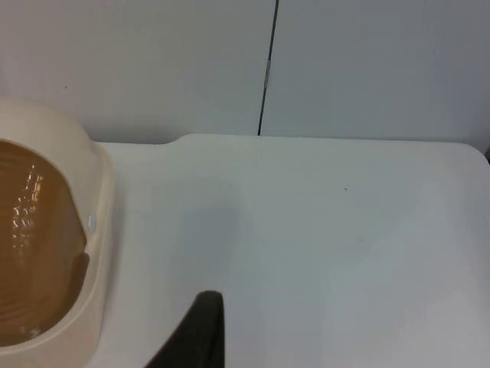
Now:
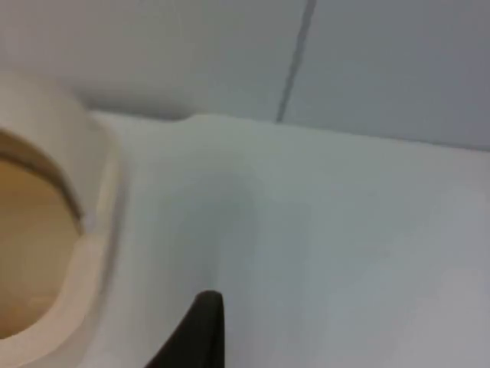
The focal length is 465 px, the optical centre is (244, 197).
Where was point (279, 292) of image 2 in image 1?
[271, 280]
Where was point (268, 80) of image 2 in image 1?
[244, 96]
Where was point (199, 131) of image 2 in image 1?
[188, 149]
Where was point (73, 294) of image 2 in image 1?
[84, 281]
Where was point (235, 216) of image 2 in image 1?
[226, 218]
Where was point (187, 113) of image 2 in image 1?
[177, 135]
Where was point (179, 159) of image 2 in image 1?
[172, 174]
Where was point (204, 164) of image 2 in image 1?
[195, 177]
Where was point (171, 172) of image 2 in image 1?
[165, 186]
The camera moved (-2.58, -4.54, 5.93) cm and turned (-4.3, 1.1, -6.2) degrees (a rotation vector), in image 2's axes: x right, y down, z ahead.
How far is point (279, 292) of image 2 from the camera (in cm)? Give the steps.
Match in image 1: (271, 280)
Lens distortion: small
Without the rotation = (271, 280) rotated by (4.3, -1.1, 6.2) degrees = (255, 246)
Parallax in y = 246 - 292 = -46 px
Pixels from centre = 246 - 197 = 49 px
Depth = (focal length × move down - pixels from centre × move ahead) / parallax = (465 × (-4.54) - 49 × 5.93) / (-46) = (-2111.1 - 290.57) / (-46) = -2401.67 / (-46) = 52.2 cm
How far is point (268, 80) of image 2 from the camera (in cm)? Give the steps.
Match in image 1: (244, 96)
Lens distortion: small
Without the rotation = (244, 96) rotated by (4.3, -1.1, 6.2) degrees = (248, 59)
Parallax in y = 59 - 80 = -21 px
Pixels from centre = 59 - 197 = -138 px
Depth = (focal length × move down - pixels from centre × move ahead) / parallax = (465 × (-4.54) - (-138) × 5.93) / (-21) = (-2111.1 - (-818.34)) / (-21) = -1292.76 / (-21) = 61.6 cm
